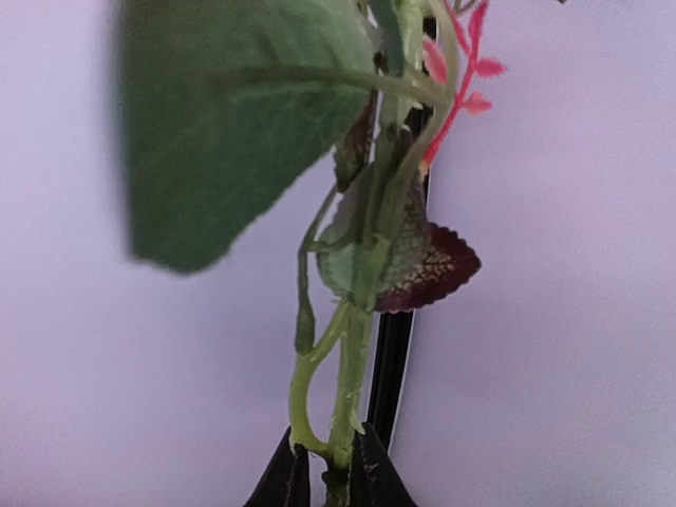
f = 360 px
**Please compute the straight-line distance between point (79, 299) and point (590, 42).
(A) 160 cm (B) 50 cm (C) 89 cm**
B

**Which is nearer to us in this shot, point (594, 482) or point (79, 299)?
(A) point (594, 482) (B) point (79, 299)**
A

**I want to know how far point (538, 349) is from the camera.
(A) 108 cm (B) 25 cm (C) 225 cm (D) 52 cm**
B

